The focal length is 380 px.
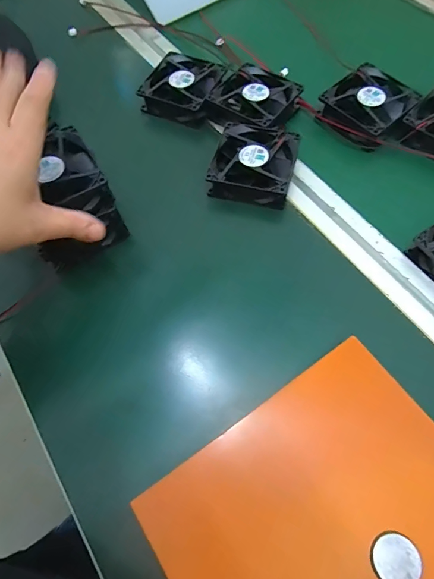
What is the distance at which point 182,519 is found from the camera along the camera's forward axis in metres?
0.247

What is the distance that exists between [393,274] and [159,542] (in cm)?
27.9

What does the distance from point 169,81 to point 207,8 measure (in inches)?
7.78

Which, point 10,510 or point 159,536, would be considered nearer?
point 159,536

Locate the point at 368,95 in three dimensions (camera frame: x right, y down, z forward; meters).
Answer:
(0.163, -0.208, 0.405)

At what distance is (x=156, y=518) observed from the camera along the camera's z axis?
247mm

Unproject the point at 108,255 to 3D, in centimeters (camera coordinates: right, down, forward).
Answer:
(-11.0, -3.5, 38.3)

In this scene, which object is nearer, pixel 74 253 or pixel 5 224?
pixel 5 224

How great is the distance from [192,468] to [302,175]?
0.974ft

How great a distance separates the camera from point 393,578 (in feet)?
0.741

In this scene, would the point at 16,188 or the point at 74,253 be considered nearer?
the point at 16,188

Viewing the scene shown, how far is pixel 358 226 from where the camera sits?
1.179 ft

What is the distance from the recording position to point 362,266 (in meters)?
0.342

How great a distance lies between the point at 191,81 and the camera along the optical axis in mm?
430

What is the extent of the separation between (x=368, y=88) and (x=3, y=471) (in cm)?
99.7

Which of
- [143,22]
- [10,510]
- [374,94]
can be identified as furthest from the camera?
[10,510]

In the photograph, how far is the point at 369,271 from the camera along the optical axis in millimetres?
340

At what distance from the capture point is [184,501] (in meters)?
0.251

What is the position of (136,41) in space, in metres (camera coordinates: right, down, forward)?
(-0.109, -0.336, 0.513)

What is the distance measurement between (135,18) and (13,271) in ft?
1.355

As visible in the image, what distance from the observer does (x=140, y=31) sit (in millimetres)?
520

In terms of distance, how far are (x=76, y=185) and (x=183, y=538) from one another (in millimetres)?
268

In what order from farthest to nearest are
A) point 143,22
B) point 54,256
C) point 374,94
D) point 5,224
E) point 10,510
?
point 10,510
point 143,22
point 374,94
point 54,256
point 5,224
